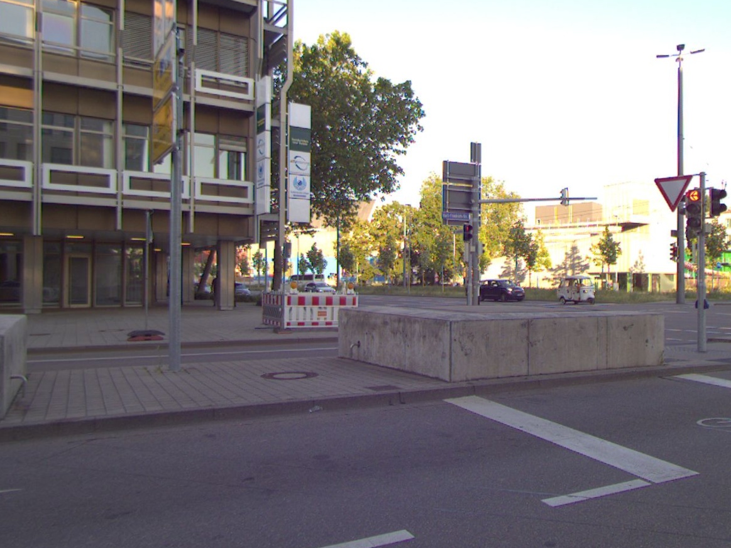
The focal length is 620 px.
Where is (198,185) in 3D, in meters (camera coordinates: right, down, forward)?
(-6.58, -3.41, 25.54)

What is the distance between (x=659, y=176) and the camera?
12.8 metres

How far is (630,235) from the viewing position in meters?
74.0

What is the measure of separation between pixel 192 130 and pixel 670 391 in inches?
895

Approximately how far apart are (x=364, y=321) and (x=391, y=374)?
6.21ft

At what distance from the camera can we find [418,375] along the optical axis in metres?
7.95

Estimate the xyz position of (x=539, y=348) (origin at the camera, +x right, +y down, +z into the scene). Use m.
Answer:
(2.35, 0.96, 8.12)

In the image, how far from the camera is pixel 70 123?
23548mm

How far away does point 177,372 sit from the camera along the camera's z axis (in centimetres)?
853

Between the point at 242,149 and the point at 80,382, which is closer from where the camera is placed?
the point at 80,382

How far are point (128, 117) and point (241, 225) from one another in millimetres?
5641

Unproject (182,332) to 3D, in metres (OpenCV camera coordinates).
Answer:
(-4.55, 1.43, 16.13)

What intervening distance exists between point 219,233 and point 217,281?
2.08 metres

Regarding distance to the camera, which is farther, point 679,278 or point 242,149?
point 679,278

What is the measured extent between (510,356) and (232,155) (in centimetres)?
2354

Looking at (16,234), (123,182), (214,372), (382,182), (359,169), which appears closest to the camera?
(214,372)

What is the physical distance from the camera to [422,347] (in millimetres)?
8142

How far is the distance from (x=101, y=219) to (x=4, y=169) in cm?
333

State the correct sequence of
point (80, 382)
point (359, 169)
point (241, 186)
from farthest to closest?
1. point (359, 169)
2. point (241, 186)
3. point (80, 382)

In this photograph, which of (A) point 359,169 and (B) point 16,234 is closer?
(B) point 16,234

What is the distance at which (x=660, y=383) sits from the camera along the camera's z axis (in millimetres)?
7804

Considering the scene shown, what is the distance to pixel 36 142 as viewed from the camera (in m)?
25.6

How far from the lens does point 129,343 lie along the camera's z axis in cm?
1465
